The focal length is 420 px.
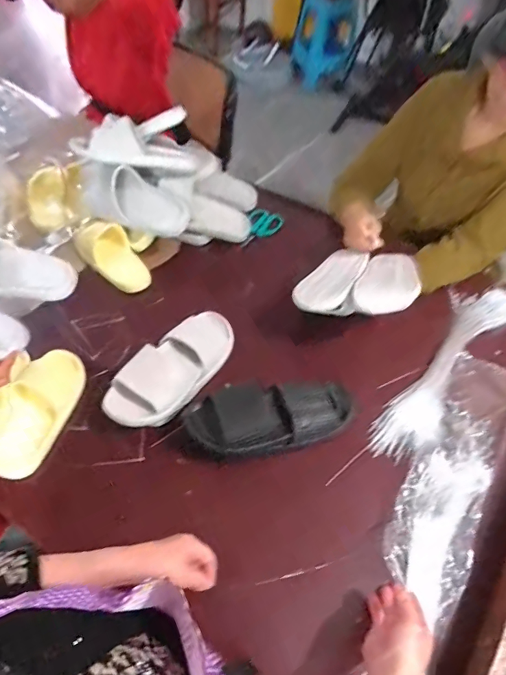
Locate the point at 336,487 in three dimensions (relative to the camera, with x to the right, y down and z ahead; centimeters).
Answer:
(14.0, 25.6, 70.1)

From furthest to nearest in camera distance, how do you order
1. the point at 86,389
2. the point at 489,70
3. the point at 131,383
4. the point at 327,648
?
the point at 489,70 → the point at 86,389 → the point at 131,383 → the point at 327,648

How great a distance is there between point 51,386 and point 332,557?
0.574m

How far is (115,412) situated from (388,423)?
0.480 meters

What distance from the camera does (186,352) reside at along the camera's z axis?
2.508 ft

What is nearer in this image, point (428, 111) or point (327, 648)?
point (327, 648)

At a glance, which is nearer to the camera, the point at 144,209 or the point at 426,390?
the point at 426,390

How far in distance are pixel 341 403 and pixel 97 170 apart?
771 mm

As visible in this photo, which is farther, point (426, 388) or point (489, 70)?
point (489, 70)

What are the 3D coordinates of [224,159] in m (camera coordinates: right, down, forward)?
(-0.117, -0.683, 1.758)

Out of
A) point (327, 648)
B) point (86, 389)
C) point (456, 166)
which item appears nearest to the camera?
point (327, 648)

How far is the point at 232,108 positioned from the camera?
1.684 metres

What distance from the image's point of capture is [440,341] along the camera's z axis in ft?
2.924

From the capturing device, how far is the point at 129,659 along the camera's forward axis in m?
0.254

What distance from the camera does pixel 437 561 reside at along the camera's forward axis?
61.9 centimetres

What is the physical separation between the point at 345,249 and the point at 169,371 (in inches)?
19.61

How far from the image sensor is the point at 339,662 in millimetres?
541

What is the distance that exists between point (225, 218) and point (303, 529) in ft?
2.369

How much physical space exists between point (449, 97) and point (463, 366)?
59.5cm

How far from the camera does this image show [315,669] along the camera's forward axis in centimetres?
54.1

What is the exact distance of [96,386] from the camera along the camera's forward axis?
0.783m

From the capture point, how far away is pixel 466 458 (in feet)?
2.359

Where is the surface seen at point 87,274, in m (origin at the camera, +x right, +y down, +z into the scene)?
(-0.375, -0.138, 0.952)
